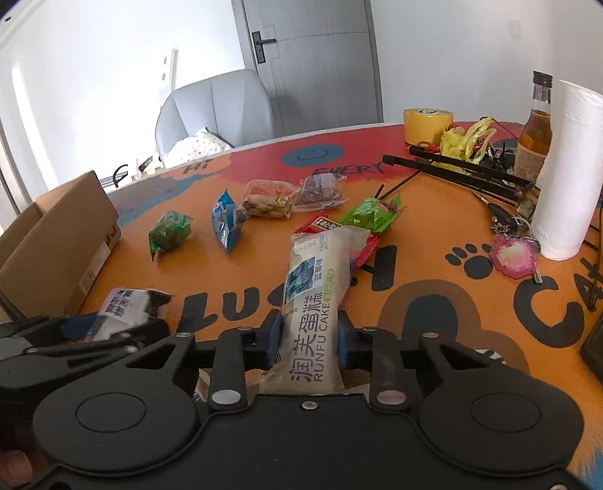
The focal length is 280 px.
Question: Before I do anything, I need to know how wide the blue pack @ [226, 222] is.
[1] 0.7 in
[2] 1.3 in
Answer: 2

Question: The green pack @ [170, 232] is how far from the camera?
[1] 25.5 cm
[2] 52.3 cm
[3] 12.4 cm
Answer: 1

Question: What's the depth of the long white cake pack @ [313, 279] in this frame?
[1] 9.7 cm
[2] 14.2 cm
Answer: 2

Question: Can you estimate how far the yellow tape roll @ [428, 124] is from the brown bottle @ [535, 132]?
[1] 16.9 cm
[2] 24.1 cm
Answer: 1

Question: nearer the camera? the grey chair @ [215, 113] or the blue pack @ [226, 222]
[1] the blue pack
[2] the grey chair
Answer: 1

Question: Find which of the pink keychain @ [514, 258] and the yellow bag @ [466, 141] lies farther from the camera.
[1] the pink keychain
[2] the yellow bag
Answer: 2

